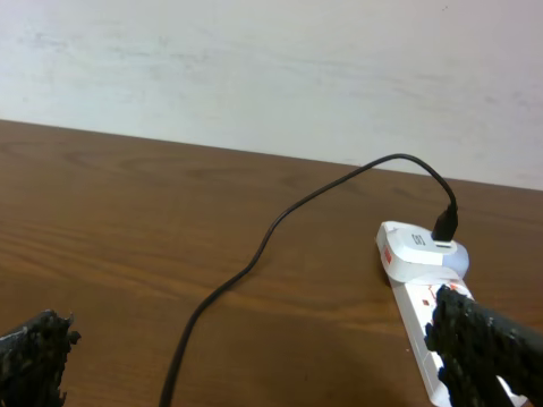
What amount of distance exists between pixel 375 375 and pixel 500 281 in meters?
0.20

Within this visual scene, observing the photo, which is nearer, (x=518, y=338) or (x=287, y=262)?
(x=518, y=338)

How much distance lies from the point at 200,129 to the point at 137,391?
443 mm

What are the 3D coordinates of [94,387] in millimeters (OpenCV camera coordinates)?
(-121, 126, 241)

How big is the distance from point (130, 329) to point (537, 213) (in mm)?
557

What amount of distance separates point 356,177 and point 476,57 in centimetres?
23.1

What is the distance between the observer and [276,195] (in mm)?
503

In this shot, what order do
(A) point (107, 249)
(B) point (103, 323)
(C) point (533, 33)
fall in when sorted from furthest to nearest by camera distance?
(C) point (533, 33), (A) point (107, 249), (B) point (103, 323)

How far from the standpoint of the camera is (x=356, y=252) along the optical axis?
1.363ft

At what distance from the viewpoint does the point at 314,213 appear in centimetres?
47.4

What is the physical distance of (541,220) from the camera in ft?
1.75

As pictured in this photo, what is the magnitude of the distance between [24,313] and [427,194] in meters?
0.52

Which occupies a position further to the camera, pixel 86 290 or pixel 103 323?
pixel 86 290

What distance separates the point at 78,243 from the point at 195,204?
0.477ft

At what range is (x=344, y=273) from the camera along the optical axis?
380mm

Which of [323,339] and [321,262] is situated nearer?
[323,339]

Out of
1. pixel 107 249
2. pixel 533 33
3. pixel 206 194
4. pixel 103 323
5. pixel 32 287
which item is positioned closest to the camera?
pixel 103 323

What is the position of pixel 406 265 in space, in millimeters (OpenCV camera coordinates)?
(118, 55, 336)

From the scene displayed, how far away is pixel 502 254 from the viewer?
449 mm

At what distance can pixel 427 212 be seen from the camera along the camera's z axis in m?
0.51

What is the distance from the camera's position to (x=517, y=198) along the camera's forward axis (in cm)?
58.2

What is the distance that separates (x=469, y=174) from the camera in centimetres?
62.5

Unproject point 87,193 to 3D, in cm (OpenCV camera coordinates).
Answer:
(-23.3, -1.3, 44.7)
